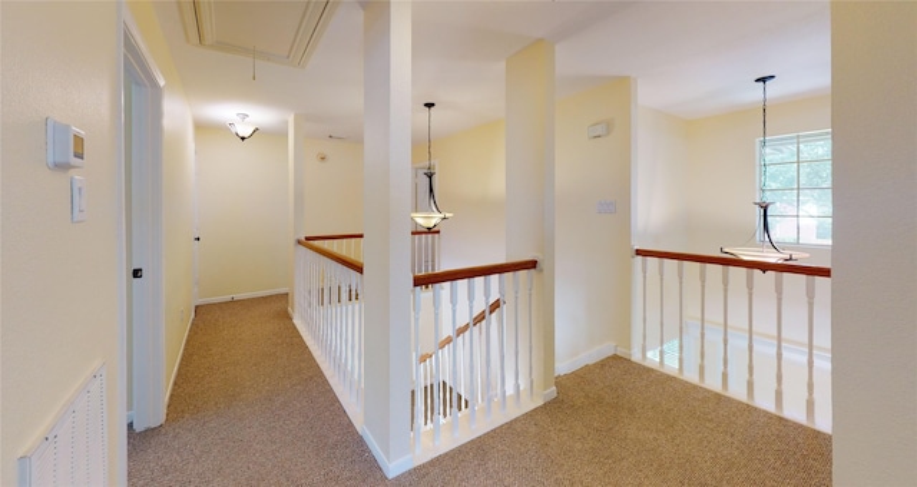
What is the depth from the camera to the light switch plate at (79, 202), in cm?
94.2
